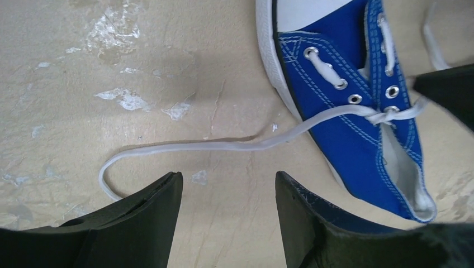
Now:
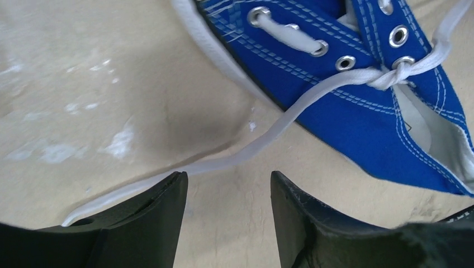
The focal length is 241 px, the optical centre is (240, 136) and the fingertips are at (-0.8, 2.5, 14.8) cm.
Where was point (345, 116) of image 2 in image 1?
[344, 137]
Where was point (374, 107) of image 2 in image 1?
[365, 136]
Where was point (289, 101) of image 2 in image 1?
[309, 115]
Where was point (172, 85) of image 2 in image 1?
[230, 79]
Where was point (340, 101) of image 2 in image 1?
[343, 125]
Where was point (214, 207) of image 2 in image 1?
[224, 184]
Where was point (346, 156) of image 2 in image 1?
[336, 170]
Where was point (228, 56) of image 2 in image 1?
[281, 71]
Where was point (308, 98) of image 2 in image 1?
[323, 116]
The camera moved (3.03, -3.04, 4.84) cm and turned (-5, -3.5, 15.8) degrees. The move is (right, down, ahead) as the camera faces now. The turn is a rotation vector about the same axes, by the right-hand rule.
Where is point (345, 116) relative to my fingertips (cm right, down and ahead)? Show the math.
In image 1: (344, 137)
Lens distortion: small
Without the rotation = (344, 137) rotated by (5, 3.5, -15.8) degrees = (356, 84)
Shift in y = 84 - 116 = -32 px
Pixels from centre = 84 - 136 = -52 px
Depth = (focal length * move down - pixels from centre * move ahead) / shift = (241 * (-3.04) - (-52) * 4.84) / (-32) = (-732.64 - (-251.68)) / (-32) = -480.96 / (-32) = 15.0 cm
Right of the camera = (x - centre x) * depth / focal length = (345 - 240) * 15.0 / 241 = 6.5 cm
Down from the camera = (y - centre y) * depth / focal length = (116 - 136) * 15.0 / 241 = -1.2 cm
From the fingertips = (right, down, depth) - fingertips = (6.5, -1.2, 15.0) - (-0.8, 2.5, 14.8) = (7.3, -3.7, 0.2) cm
Would the fingertips close on that exact spot? no
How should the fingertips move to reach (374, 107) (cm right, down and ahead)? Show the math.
In image 1: (365, 136)
Lens distortion: small
Without the rotation = (365, 136) rotated by (5, 3.5, -15.8) degrees = (378, 77)
Shift in y = 77 - 107 = -30 px
Pixels from centre = 77 - 136 = -59 px
Depth = (focal length * move down - pixels from centre * move ahead) / shift = (241 * (-3.04) - (-59) * 4.84) / (-30) = (-732.64 - (-285.56)) / (-30) = -447.08 / (-30) = 14.9 cm
Right of the camera = (x - centre x) * depth / focal length = (374 - 240) * 14.9 / 241 = 8.3 cm
Down from the camera = (y - centre y) * depth / focal length = (107 - 136) * 14.9 / 241 = -1.8 cm
From the fingertips = (right, down, depth) - fingertips = (8.3, -1.8, 14.9) - (-0.8, 2.5, 14.8) = (9.1, -4.3, 0.1) cm
Would the fingertips close on that exact spot? no
